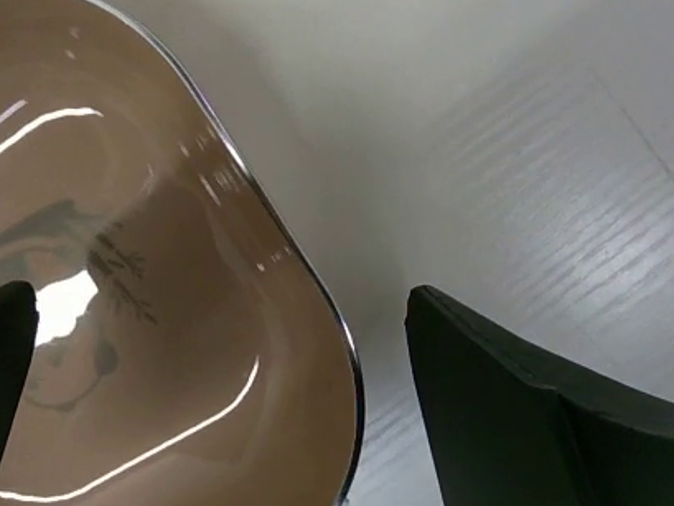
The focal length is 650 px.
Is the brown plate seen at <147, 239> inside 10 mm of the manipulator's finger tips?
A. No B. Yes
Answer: A
